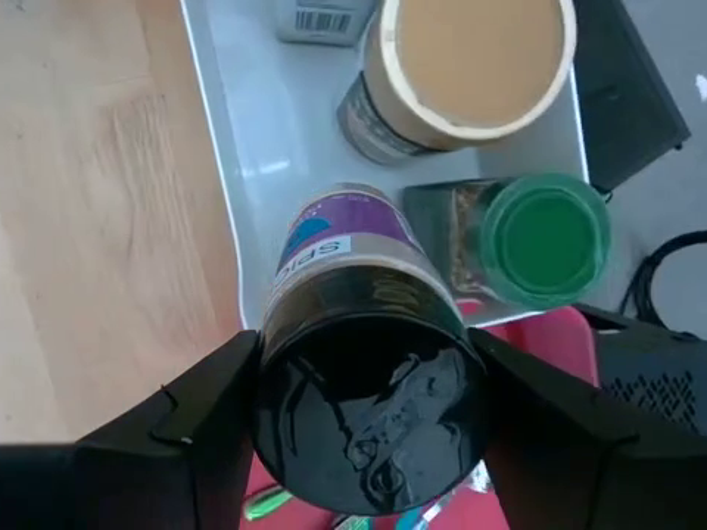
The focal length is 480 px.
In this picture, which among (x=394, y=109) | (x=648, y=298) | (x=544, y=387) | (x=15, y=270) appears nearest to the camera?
(x=544, y=387)

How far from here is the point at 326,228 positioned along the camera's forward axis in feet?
0.416

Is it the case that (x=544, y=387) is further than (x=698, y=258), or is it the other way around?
(x=698, y=258)

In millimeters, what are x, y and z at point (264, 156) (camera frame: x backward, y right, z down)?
(-244, -47, -56)

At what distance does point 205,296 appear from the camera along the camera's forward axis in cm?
24.9

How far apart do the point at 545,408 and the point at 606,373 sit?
2.004 ft

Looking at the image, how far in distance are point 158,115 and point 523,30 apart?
175mm

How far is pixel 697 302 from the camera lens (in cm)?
126.2

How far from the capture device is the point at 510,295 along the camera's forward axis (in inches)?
6.27

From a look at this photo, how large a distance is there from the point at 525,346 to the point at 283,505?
6.31 inches

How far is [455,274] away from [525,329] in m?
0.095

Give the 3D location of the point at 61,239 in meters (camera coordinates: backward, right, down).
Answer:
(-0.233, -0.151, -0.013)

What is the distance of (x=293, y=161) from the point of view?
24.6 centimetres

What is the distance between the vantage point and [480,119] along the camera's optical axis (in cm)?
14.5

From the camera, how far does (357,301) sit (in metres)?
0.087

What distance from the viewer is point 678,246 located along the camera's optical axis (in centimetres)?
122.6

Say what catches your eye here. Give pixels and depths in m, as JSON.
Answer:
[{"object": "spice jar", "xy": [346, 318], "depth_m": 0.082}, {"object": "white bin", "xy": [226, 175], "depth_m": 0.200}]

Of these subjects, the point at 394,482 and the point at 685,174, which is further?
the point at 685,174
